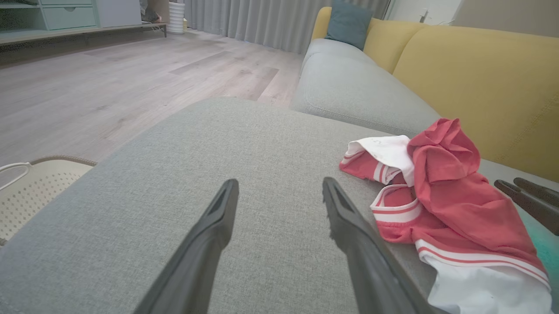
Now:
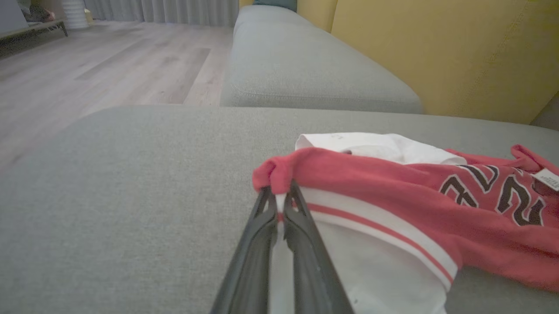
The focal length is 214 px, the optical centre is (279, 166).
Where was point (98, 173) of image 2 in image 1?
[234, 129]
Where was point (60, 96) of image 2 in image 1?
[157, 83]
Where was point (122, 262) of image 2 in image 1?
[256, 171]
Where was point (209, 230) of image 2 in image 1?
[302, 170]
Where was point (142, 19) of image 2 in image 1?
[226, 34]
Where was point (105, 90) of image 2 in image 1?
[192, 86]
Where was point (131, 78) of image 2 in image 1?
[212, 80]
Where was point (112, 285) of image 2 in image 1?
[252, 179]
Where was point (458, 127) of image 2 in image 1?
[488, 165]
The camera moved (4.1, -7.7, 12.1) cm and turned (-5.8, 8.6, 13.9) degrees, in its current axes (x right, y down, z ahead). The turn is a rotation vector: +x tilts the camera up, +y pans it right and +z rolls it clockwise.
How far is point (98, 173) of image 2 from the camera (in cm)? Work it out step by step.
Match in image 1: (234, 129)
Lens distortion: too large to triangulate
Depth ≈ 21.1 cm
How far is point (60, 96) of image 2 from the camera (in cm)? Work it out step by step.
Match in image 1: (157, 83)
Lens distortion: too large to triangulate
Depth ≈ 107.2 cm
